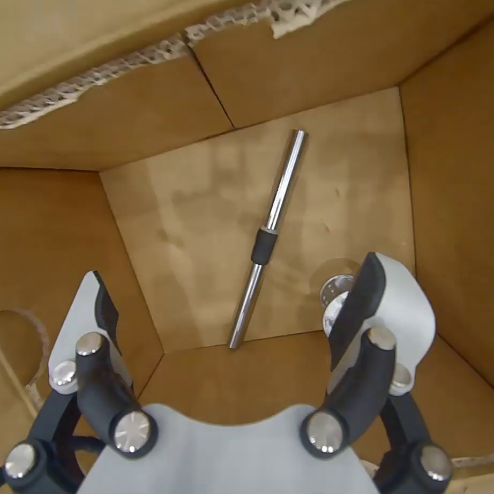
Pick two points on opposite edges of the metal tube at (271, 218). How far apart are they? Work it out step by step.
Actual size ≈ 23.2 cm
Edges: (234, 349), (297, 129)
Apparent size = sqrt((297 - 234)^2 + (349 - 129)^2) = 229 px
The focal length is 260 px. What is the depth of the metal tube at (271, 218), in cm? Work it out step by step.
Depth = focal length * actual size / apparent size = 260 * 23.2 / 229 = 26.3 cm
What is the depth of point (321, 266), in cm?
26.6
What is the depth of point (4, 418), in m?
0.15
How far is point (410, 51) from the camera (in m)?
0.15
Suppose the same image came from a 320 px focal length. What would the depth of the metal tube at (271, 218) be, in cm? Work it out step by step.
Depth = focal length * actual size / apparent size = 320 * 23.2 / 229 = 32.4 cm
